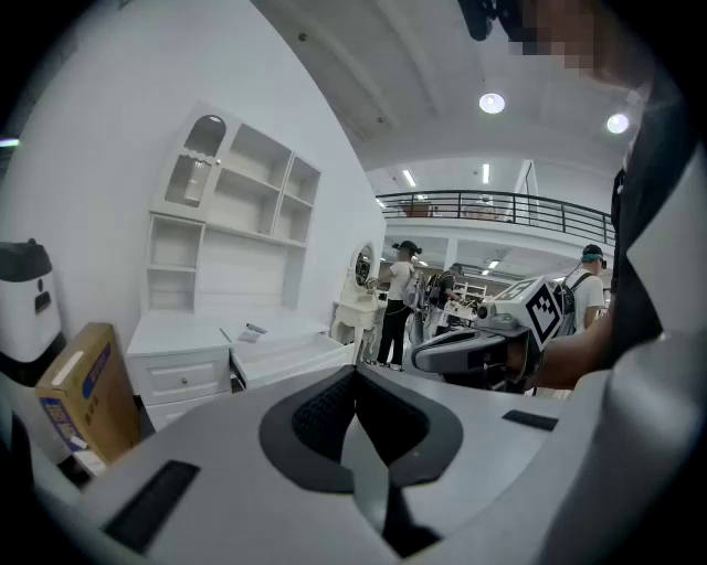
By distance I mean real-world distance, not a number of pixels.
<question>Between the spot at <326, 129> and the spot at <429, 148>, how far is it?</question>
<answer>~3.86 meters.</answer>
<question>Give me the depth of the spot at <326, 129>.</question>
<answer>~1.38 meters.</answer>
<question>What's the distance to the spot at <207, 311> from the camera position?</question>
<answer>~0.82 meters.</answer>
